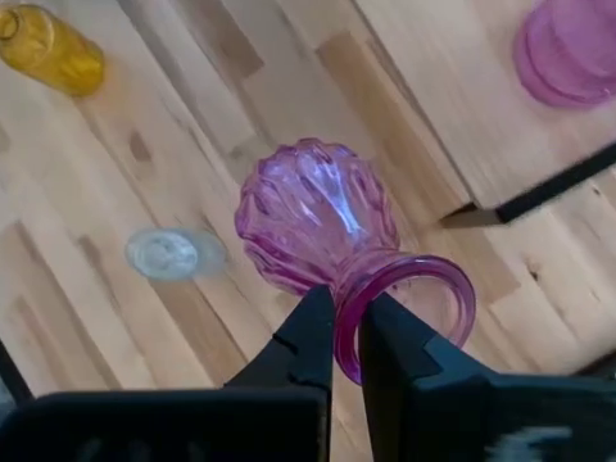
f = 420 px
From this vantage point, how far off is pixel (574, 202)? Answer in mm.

366 millimeters

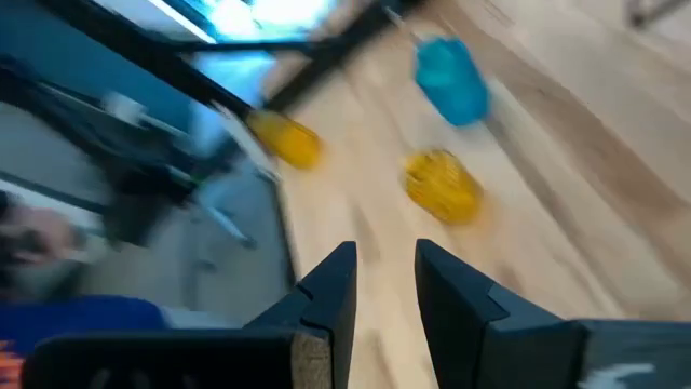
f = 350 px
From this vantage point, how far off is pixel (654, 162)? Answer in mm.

300 millimeters

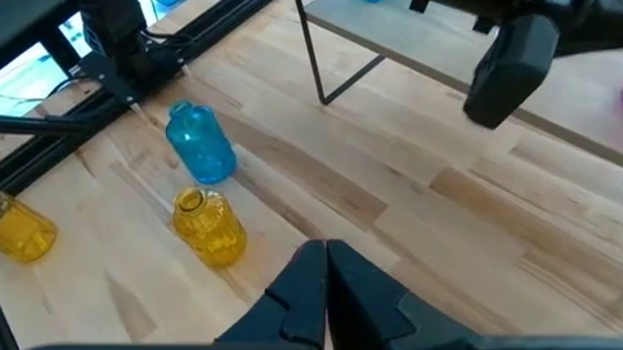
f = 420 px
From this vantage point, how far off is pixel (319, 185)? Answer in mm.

510 millimeters

